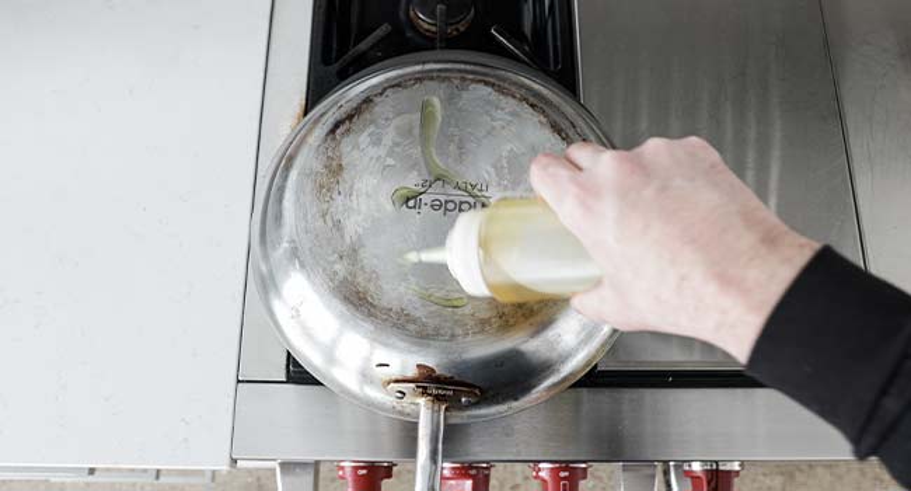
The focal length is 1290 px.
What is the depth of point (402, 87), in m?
1.02
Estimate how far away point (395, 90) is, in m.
1.02
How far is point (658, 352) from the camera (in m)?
1.19
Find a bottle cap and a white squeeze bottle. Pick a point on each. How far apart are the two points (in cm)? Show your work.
Bottle cap: at (467, 253), depth ≈ 89.9 cm
White squeeze bottle: at (515, 253), depth ≈ 89.7 cm
Offset in the image plane ≈ 3.3 cm
Depth offset = 89.9 - 89.7 = 0.2 cm
Straight-line distance = sqrt(offset in the image plane^2 + depth offset^2) = sqrt(3.3^2 + 0.2^2) = 3.3 cm
